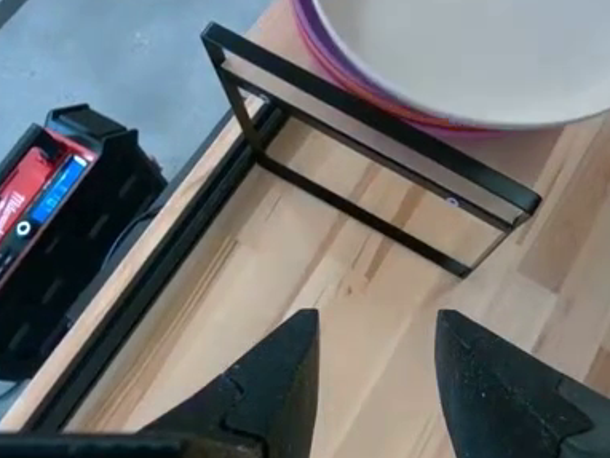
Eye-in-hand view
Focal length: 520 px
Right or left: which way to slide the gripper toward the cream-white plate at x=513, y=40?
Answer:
Right.
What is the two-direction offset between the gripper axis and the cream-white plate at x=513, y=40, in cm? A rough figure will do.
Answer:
8 centimetres to the right / 6 centimetres up.
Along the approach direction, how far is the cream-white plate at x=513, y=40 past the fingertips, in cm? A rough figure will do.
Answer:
19 centimetres.
